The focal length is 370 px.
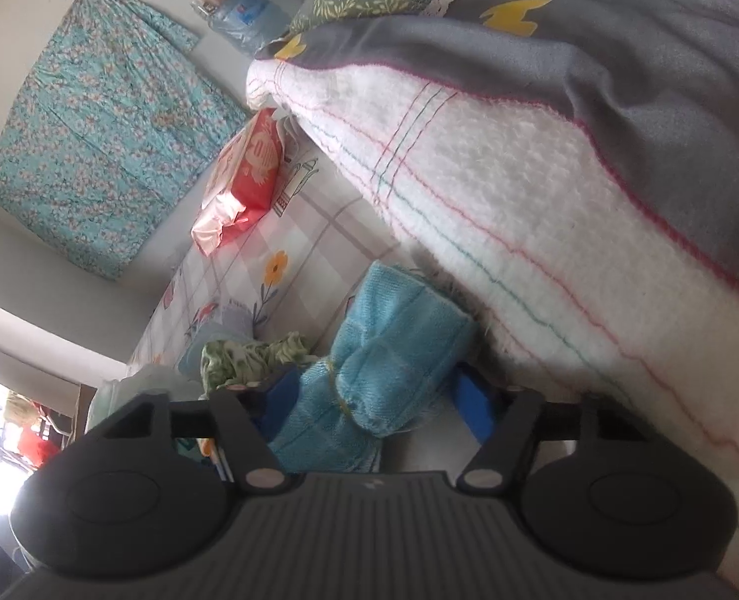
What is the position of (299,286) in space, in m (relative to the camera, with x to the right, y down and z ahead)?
(-0.053, -0.010, 0.279)

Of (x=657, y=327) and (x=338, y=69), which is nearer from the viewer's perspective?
(x=657, y=327)

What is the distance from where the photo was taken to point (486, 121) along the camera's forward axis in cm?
12.9

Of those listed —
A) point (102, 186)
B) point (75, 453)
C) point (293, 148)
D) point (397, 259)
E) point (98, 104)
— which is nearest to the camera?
point (75, 453)

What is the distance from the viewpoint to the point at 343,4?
0.272m

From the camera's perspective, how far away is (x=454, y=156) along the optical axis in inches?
5.42

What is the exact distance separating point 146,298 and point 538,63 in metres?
2.231

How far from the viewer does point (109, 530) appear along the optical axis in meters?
0.039

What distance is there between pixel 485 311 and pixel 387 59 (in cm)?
15.9

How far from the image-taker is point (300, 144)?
0.391m

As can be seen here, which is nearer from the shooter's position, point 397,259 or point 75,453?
point 75,453

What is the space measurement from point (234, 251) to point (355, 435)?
1.109 ft

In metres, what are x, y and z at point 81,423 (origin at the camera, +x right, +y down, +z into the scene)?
(-0.365, 0.160, 0.347)

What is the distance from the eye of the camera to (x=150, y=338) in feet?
1.945

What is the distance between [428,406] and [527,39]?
0.159 meters

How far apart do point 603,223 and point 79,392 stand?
564 mm

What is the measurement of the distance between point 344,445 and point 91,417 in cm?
29.3

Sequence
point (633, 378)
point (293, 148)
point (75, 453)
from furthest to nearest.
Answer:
point (293, 148) → point (633, 378) → point (75, 453)

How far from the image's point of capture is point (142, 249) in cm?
172.6

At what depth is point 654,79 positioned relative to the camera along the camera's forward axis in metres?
0.087

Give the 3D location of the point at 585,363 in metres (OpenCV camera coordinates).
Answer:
(0.061, 0.019, 0.091)

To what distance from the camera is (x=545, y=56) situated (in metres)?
0.115

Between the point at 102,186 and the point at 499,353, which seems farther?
the point at 102,186
